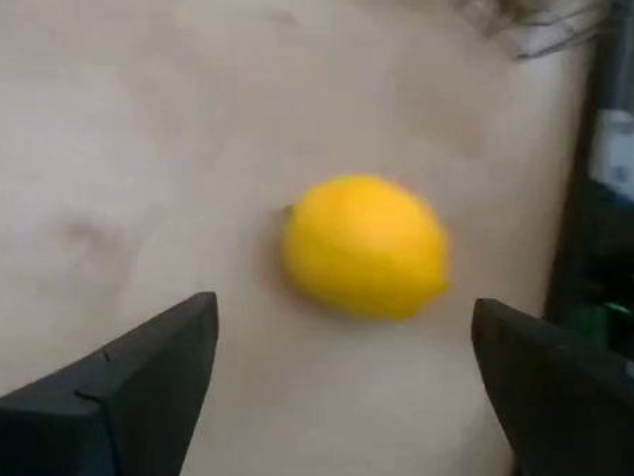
Question: In terms of distance from the camera, by what margin does the surface at (620, 60) exceed the surface at (144, 81)?
Answer: about 12.0 cm

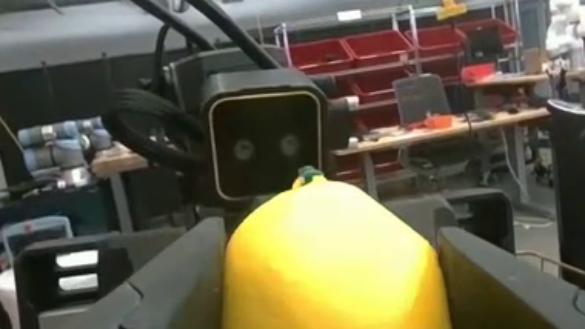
Question: In terms of distance from the camera, by what margin does the surface at (518, 180) exceed the surface at (507, 232)?
Answer: about 355.7 cm

